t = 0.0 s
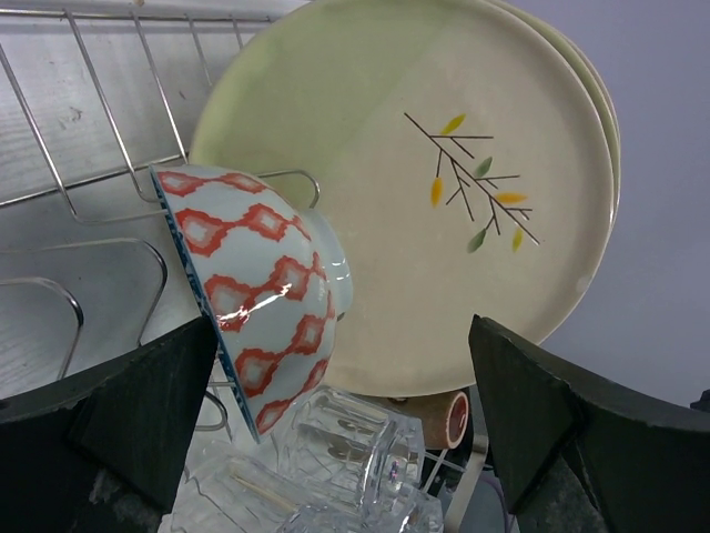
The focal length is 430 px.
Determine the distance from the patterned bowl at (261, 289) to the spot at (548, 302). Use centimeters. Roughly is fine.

17

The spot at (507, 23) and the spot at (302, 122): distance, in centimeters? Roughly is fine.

10

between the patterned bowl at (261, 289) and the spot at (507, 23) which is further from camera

spot at (507, 23)

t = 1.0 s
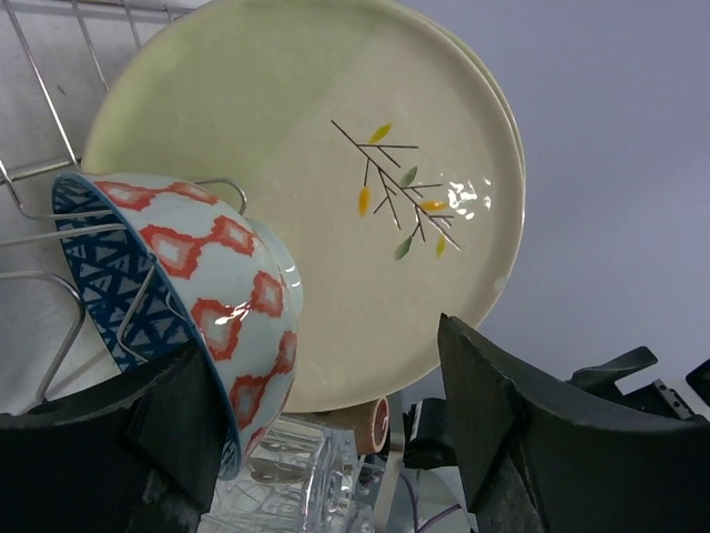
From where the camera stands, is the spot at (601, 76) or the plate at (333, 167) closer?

plate at (333, 167)

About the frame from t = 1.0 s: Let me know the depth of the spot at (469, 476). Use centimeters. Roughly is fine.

11

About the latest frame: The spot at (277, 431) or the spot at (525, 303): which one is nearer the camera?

spot at (277, 431)

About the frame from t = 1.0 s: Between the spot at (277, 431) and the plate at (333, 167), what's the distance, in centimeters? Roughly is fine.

14

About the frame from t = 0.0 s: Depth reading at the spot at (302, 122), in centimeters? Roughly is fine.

20

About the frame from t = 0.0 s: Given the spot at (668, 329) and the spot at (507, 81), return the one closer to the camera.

spot at (507, 81)

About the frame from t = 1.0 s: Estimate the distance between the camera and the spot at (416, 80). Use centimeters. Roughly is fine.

19

